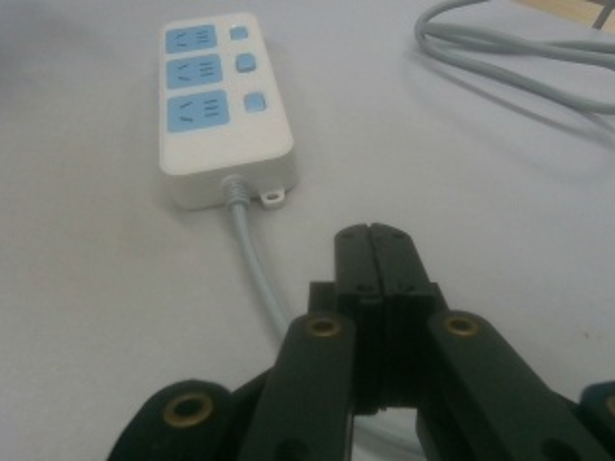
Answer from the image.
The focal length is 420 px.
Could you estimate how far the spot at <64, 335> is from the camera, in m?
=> Approximately 0.196 meters
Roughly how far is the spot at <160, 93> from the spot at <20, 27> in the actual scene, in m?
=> Approximately 0.217 meters
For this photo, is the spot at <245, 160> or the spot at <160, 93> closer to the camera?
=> The spot at <245, 160>
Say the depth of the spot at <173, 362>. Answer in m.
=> Approximately 0.186 meters
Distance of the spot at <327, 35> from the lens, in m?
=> Approximately 0.345 meters
